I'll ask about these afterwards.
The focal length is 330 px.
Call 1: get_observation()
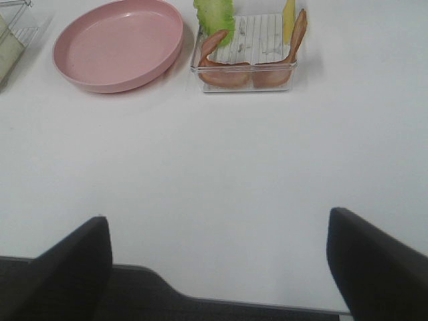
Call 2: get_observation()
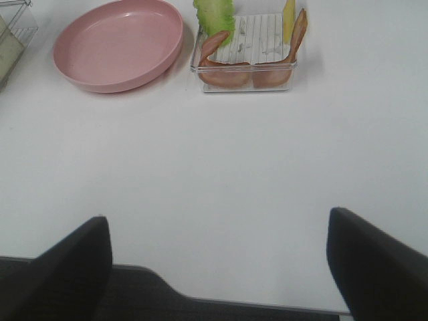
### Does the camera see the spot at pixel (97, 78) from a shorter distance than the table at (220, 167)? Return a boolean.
False

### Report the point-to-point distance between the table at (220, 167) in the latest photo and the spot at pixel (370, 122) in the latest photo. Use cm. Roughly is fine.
18

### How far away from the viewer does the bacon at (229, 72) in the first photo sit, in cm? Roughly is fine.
42

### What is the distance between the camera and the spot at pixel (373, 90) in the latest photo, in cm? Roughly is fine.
41

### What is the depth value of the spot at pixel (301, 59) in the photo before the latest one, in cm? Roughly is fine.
46

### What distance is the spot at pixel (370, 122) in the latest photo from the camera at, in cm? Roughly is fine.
39

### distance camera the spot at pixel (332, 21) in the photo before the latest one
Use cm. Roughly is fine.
49

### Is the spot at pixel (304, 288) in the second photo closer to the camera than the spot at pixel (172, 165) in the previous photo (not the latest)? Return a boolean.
True

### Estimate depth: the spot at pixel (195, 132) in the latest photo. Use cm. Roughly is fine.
42

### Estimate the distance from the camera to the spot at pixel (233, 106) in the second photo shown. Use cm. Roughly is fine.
43

